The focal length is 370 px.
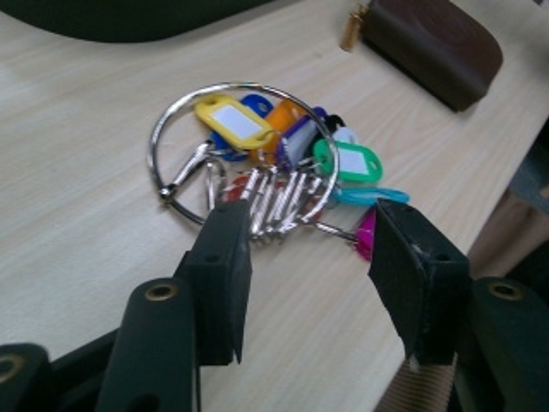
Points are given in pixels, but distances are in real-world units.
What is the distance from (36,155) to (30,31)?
2.77 inches

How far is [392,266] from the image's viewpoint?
88 mm

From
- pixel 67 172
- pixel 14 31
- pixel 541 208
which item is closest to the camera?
pixel 67 172

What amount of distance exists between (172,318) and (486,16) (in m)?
0.44

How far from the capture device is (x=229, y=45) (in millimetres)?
222

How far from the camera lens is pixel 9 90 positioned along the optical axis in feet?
0.53

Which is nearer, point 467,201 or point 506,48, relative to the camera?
point 467,201

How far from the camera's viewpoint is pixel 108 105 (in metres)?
0.18

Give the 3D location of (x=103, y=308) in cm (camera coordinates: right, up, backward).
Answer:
(-6.3, -3.8, -13.8)

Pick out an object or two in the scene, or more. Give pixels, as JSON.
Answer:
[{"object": "large metal ring", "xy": [256, 162]}]

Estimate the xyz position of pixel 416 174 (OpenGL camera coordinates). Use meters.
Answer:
(0.087, 0.019, -0.228)

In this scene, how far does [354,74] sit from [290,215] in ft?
0.44

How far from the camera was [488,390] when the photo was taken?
6.5 centimetres

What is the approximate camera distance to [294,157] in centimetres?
18.1

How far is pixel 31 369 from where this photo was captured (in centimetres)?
5.4

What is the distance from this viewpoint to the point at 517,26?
38.7cm

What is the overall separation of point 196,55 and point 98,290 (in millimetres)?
137

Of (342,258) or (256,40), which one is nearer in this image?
(342,258)
